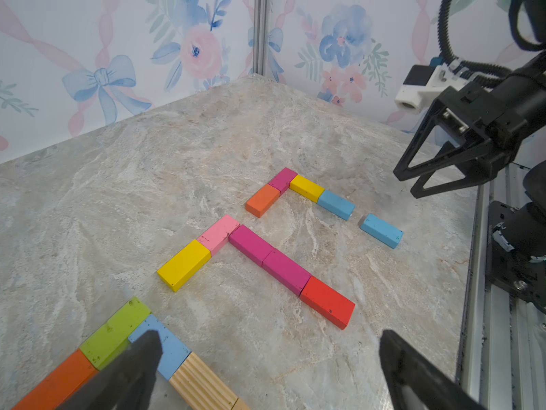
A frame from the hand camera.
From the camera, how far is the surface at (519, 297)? 0.315 m
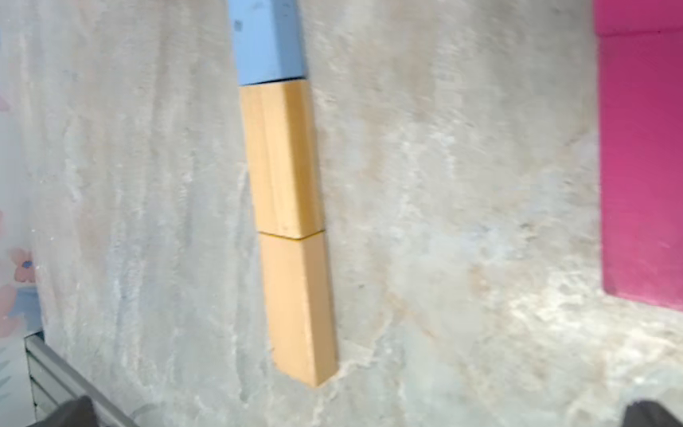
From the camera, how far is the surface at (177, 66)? 0.288 m
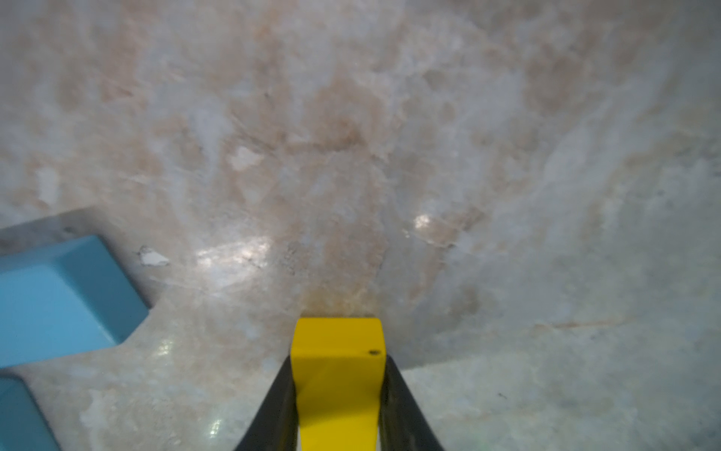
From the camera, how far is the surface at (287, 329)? 0.092 m
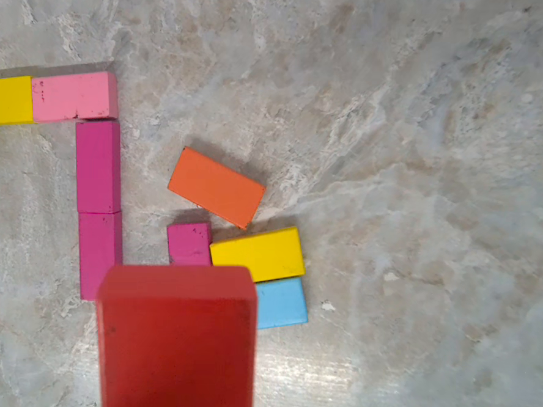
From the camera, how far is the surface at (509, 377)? 0.293 m
